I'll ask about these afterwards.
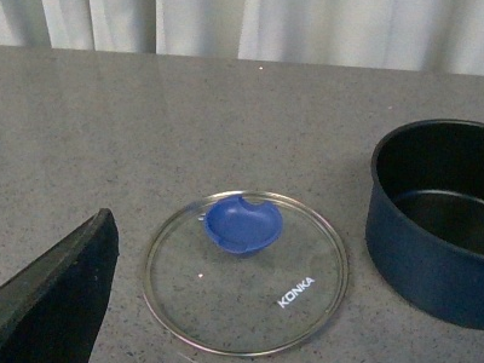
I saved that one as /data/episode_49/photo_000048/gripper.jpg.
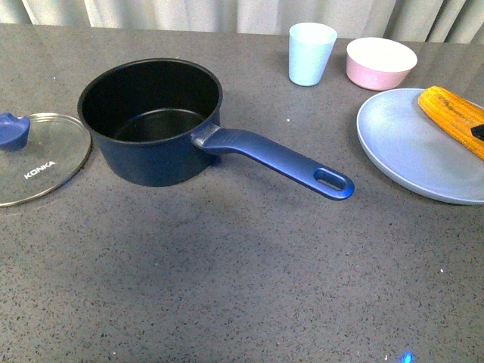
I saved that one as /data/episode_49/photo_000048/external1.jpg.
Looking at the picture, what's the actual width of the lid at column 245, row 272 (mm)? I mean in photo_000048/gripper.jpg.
It's about 167 mm across.
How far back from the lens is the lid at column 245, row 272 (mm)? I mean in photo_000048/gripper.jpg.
396 mm.
